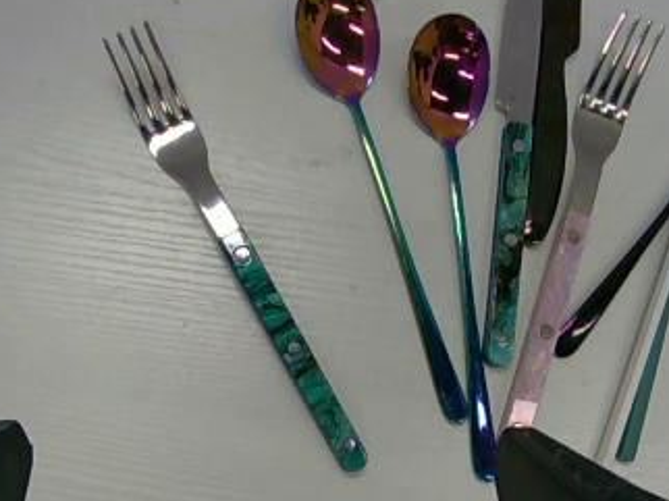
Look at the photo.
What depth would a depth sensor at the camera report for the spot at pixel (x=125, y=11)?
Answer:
0.38 m.
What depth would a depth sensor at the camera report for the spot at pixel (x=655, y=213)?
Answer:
0.39 m.
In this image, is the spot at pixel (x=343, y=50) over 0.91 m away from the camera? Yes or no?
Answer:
No.
